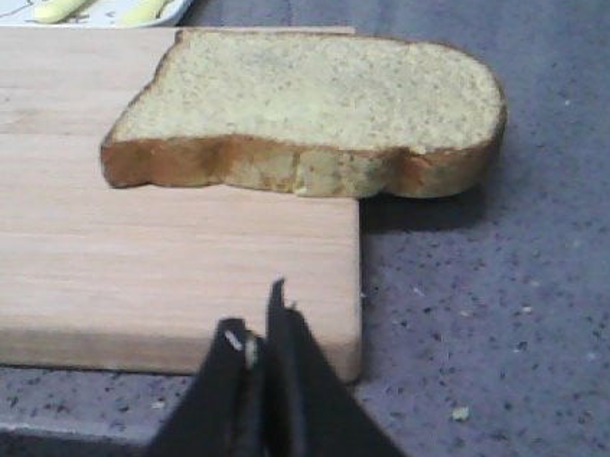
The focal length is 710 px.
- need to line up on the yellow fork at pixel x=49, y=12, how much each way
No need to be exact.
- left by 5 inches; up by 0 inches
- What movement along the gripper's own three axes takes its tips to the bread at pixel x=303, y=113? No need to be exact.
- right by 1 inch; up by 0 inches; forward by 6 inches
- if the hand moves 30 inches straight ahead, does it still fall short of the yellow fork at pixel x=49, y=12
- no
